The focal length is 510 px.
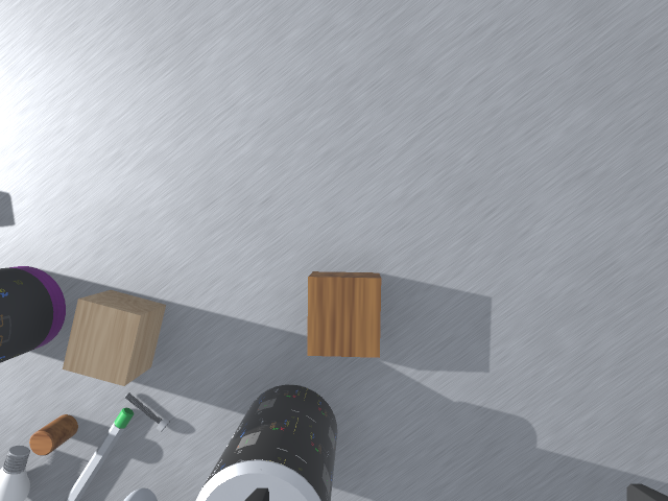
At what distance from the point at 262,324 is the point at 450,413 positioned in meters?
0.146

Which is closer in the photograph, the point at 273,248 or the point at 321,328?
the point at 321,328

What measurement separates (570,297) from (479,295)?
61 millimetres

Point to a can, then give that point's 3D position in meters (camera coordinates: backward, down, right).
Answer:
[279,450], at (-0.255, 0.100, -0.028)

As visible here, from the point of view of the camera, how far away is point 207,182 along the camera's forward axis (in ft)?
1.162

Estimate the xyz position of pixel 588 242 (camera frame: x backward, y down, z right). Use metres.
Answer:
(-0.344, -0.005, 0.172)

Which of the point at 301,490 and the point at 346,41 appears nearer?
the point at 301,490

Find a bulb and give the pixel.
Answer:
(15, 475)

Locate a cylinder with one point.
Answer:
(53, 434)

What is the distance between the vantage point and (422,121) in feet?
1.130

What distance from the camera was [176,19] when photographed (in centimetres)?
34.9

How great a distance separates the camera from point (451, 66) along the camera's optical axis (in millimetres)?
341

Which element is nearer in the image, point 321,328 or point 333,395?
point 321,328

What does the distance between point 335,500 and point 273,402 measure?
0.330 ft

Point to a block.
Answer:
(343,314)

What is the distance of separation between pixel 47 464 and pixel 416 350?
0.928ft

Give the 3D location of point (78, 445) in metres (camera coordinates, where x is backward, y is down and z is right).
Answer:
(-0.370, 0.142, -0.186)

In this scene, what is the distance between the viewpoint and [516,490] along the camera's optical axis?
35.6cm

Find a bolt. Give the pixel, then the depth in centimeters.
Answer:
[148, 412], 35.9 centimeters

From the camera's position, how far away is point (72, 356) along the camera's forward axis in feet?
1.058

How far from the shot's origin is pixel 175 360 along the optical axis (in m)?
0.363

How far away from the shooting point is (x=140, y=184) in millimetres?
357

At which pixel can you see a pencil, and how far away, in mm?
[100, 455], 361 mm
